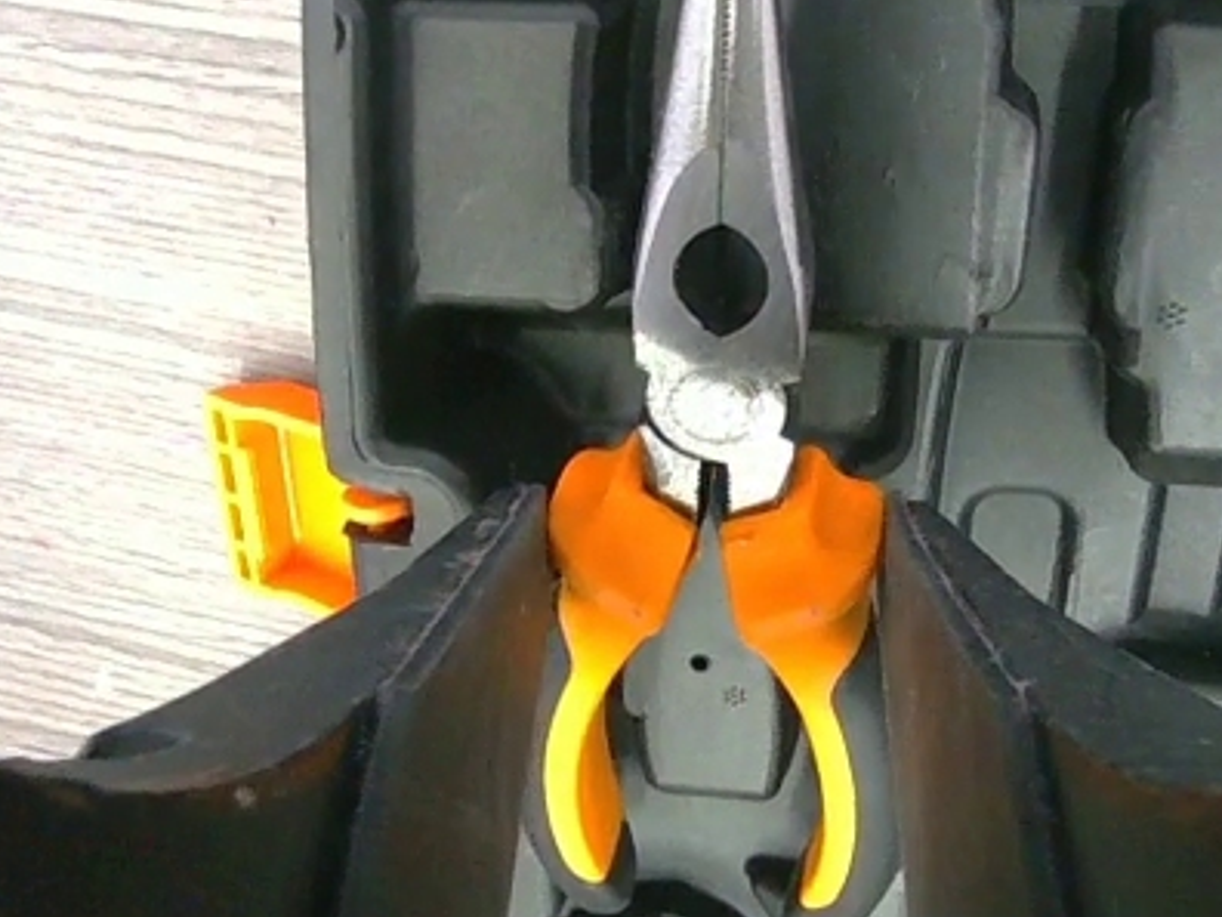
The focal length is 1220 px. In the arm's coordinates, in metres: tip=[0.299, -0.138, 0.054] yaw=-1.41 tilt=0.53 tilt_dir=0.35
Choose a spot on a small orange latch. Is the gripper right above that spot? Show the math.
Small orange latch: pixel (294, 514)
Spot straight below the gripper: (705, 520)
Offset right in the picture ≈ -0.074 m
Offset up in the picture ≈ -0.024 m
Picture right, in the arm's axes = (cos(yaw), sin(yaw)) = (cos(-1.41), sin(-1.41)) = (0.160, -0.987)
Picture up, in the arm's axes = (-sin(yaw), cos(yaw)) = (0.987, 0.160)
Move = offset right × picture right + offset up × picture up = -0.074 × (0.160, -0.987) + (-0.024) × (0.987, 0.160) = (-0.036, 0.069) m
Target = tip + move = (0.299, -0.138) + (-0.036, 0.069) = (0.263, -0.069) m
Distance to move = √((-0.036)² + 0.069²) = 0.078 m
Lined up (within 0.02 m)? 0.078 ≥ 0.02, so no
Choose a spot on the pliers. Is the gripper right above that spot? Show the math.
Pliers: pixel (711, 452)
Spot straight below the gripper: (705, 520)
Offset right in the picture ≈ 0.002 m
Offset up in the picture ≈ 0.012 m
Picture right, in the arm's axes = (cos(yaw), sin(yaw)) = (cos(-1.41), sin(-1.41)) = (0.160, -0.987)
Picture up, in the arm's axes = (-sin(yaw), cos(yaw)) = (0.987, 0.160)
Move = offset right × picture right + offset up × picture up = 0.002 × (0.160, -0.987) + 0.012 × (0.987, 0.160) = (0.012, 0.000) m
Target = tip + move = (0.299, -0.138) + (0.012, 0.000) = (0.311, -0.138) m
Distance to move = √(0.012² + 0.000²) = 0.012 m
Lined up (within 0.02 m)? 0.012 < 0.02, so yes
